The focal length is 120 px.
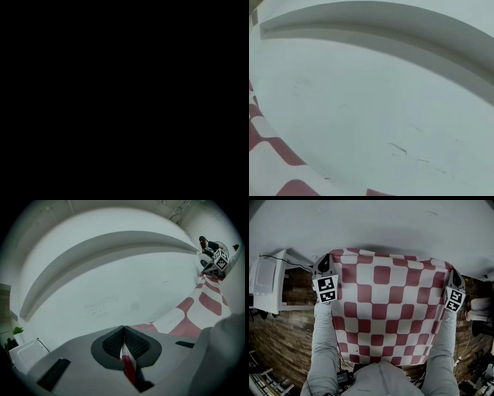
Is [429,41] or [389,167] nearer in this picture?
[389,167]

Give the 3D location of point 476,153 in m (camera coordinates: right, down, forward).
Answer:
(0.358, 0.168, 0.272)

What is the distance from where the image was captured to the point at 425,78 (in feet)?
1.49

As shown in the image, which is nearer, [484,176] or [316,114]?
[484,176]

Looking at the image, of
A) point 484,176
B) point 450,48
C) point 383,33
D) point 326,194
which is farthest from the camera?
point 383,33

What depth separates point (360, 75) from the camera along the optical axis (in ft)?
1.84

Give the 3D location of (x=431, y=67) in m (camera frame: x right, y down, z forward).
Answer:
(0.233, -0.137, 0.468)

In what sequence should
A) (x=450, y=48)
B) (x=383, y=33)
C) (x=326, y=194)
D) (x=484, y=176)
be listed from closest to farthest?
1. (x=484, y=176)
2. (x=326, y=194)
3. (x=450, y=48)
4. (x=383, y=33)

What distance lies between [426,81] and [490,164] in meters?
0.41

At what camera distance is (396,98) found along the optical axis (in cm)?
46.0

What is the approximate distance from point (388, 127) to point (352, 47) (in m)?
0.47

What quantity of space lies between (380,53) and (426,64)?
0.21m

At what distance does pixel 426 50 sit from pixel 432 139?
1.292 feet

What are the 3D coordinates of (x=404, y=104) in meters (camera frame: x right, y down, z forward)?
(0.119, 0.020, 0.438)

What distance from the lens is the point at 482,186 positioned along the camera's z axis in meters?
0.21

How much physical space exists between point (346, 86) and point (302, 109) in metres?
0.26

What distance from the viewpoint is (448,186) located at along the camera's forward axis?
10.23 inches

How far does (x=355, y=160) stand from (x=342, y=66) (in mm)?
442

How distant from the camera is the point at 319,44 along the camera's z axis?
779mm

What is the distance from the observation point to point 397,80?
0.49m

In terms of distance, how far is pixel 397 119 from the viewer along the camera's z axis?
0.42 metres

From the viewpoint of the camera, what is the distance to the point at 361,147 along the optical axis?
0.43 m
